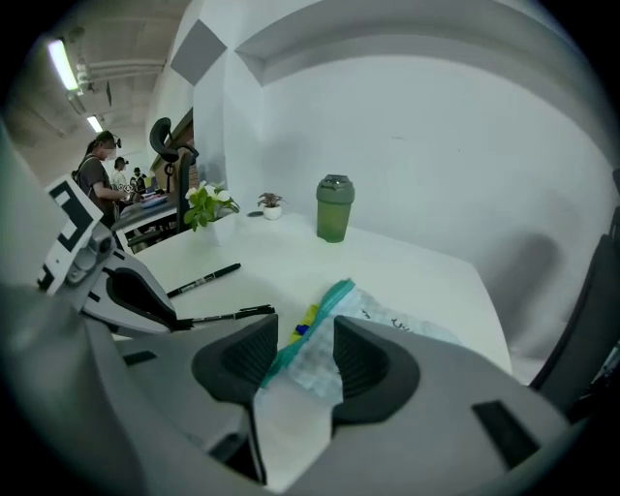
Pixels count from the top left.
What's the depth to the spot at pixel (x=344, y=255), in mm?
310
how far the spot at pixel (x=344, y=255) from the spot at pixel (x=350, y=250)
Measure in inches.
1.0
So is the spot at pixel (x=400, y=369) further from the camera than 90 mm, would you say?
no
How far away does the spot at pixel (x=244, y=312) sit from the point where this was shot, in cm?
16.8
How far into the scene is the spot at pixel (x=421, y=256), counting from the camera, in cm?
31.2
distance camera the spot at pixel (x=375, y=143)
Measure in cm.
37.2
